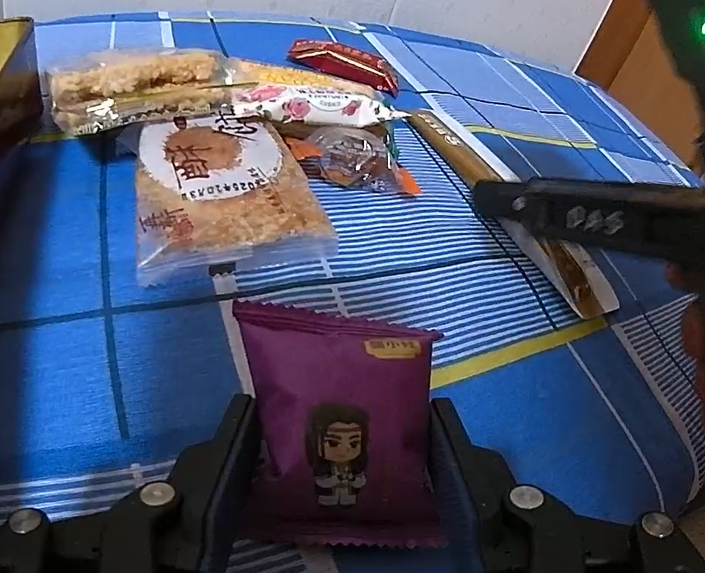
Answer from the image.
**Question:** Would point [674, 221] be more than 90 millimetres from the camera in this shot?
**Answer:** yes

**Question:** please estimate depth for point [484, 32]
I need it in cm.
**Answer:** Depth: 49.7 centimetres.

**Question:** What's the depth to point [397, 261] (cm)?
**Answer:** The camera is 18.4 centimetres from point [397, 261].

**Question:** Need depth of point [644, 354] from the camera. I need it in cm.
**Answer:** 19.5 centimetres.

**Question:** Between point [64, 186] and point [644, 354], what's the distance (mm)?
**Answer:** I get 280 millimetres.

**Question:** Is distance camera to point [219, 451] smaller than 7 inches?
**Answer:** yes

